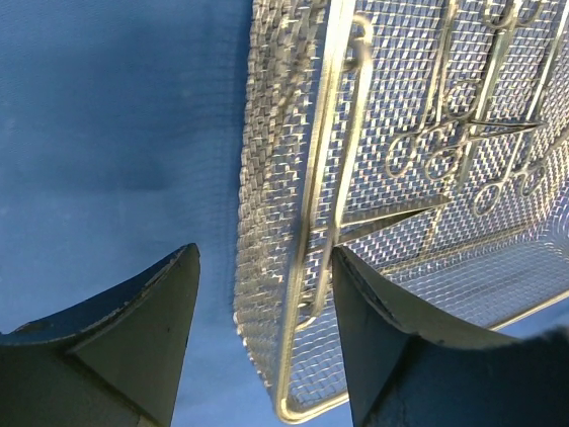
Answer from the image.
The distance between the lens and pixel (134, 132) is 16cm.
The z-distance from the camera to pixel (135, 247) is 18cm.
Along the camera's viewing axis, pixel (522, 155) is 31cm out.
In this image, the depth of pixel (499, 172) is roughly 31cm.
